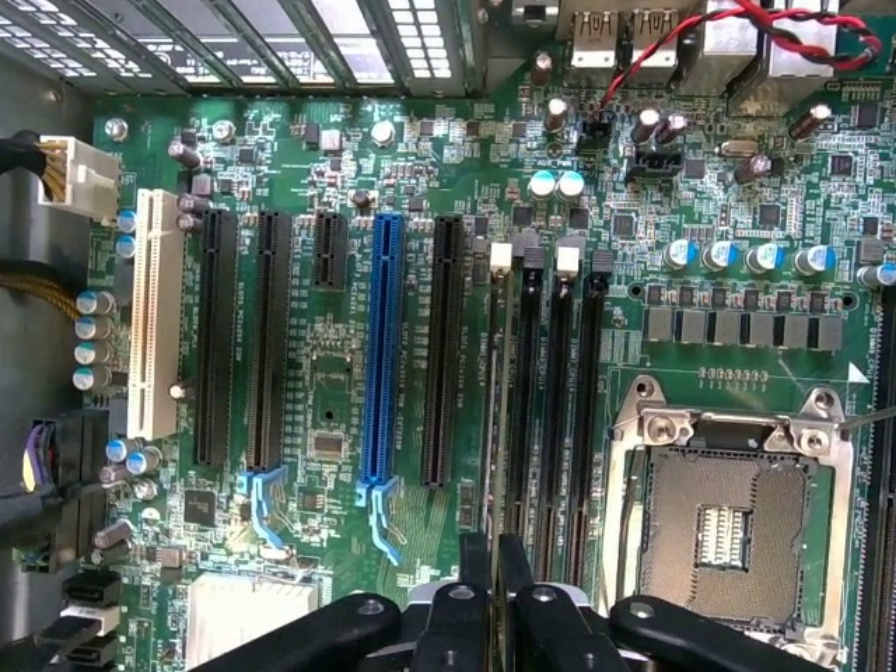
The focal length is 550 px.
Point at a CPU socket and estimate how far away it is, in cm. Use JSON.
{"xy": [728, 527], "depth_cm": 18.0}
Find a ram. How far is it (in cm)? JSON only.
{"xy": [492, 406], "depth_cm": 18.8}
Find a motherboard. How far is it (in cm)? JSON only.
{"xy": [328, 385], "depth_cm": 19.6}
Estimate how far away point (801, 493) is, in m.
0.18
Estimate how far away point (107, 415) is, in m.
0.20
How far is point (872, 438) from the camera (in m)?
0.18
